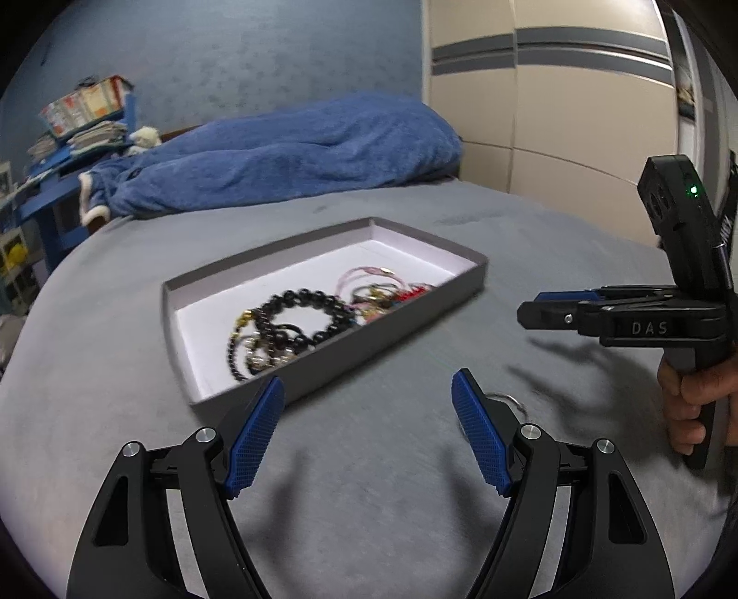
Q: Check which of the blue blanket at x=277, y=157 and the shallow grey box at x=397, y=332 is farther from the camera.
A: The blue blanket.
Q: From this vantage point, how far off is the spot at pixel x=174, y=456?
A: 2.5 inches.
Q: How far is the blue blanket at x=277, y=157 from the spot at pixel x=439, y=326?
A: 31.5 inches.
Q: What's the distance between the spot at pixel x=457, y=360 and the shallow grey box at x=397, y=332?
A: 1.9 inches.
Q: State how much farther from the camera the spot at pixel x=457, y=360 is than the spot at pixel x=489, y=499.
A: 3.6 inches.
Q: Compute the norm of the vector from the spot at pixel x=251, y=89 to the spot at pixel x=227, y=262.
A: 61.5 inches.
